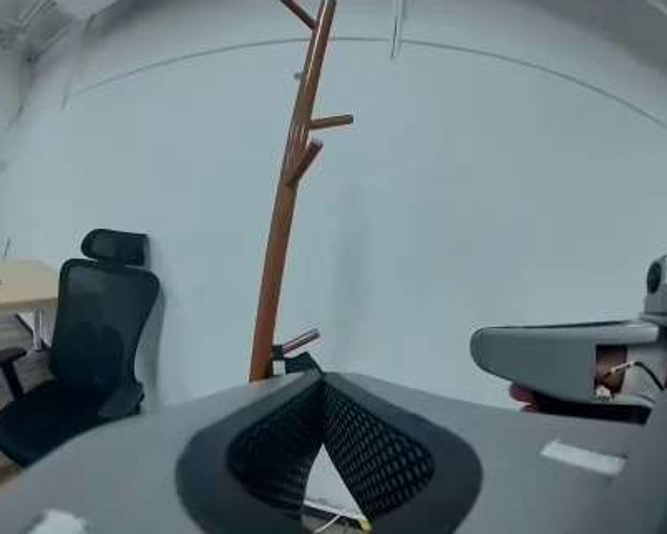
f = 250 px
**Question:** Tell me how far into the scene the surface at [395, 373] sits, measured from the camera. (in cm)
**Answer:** Roughly 79.2 centimeters

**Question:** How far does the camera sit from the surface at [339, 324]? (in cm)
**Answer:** Roughly 81.5 centimeters

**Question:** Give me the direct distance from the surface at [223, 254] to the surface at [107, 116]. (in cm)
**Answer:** Roughly 111.3 centimeters

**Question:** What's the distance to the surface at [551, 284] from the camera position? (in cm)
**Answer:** Roughly 70.1 centimeters

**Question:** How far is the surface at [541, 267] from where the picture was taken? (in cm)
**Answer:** Roughly 70.5 centimeters

